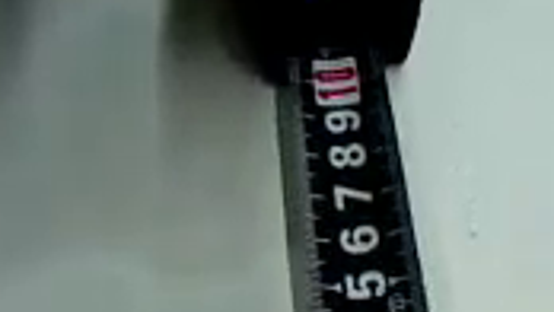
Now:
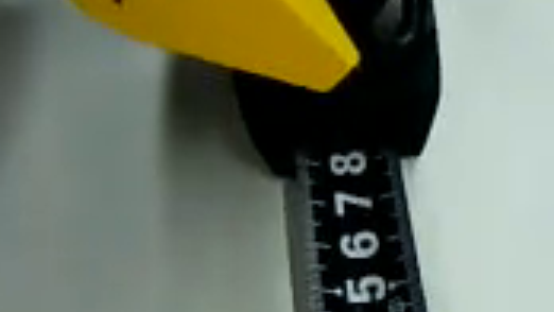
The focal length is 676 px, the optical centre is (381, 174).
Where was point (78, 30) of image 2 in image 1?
out of view
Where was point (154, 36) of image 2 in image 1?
out of view
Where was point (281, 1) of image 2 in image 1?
out of view
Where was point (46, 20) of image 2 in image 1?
out of view
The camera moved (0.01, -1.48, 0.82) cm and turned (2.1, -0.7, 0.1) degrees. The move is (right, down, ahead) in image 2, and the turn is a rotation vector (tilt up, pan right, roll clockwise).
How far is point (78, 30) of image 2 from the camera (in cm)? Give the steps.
Match in image 1: out of view, so can't triangulate
Depth by eye: about 18.8 cm
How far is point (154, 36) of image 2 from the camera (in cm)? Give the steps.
Match in image 1: out of view, so can't triangulate
Depth by eye: about 10.8 cm
